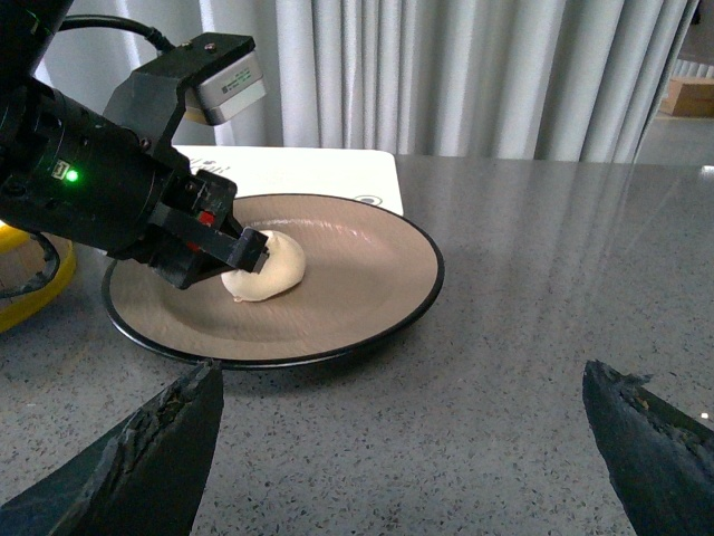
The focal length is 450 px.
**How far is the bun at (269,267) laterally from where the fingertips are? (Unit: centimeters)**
Around 6.5 cm left.

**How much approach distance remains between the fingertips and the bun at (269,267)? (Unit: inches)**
About 6.8 in.

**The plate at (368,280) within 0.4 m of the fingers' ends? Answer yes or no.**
yes

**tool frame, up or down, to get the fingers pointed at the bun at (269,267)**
In the end effector's frame, the vertical direction toward the bun at (269,267) is down.

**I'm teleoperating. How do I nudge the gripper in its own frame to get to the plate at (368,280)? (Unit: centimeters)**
The gripper should go 0.1 cm left, 9.6 cm down and 20.0 cm forward.

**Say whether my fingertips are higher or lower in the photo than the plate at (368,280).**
The fingertips are lower in the photo.

